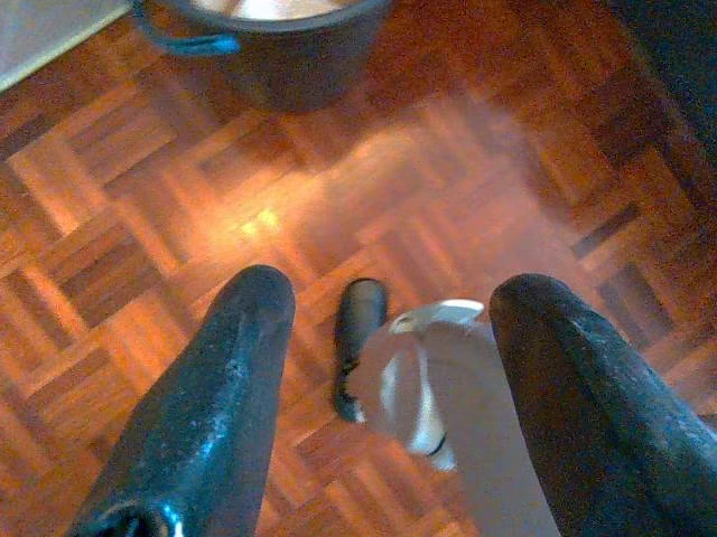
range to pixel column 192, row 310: 636 mm
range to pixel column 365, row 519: 648 mm
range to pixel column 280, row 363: 88 mm
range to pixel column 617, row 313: 680 mm
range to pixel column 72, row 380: 628 mm
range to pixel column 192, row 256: 635 mm
